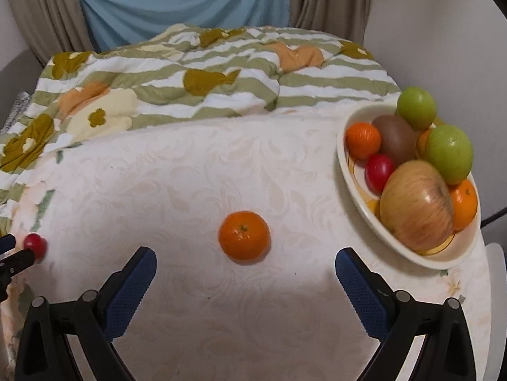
Assuming x increases rightward, does the cream bowl at <355, 188> have a smaller x-coordinate than the image's centre pixel?
Answer:
no
Tapping the cream bowl at <355, 188> on its left edge sends it which way, away from the centre or toward the centre of the image?
Answer:
away from the centre
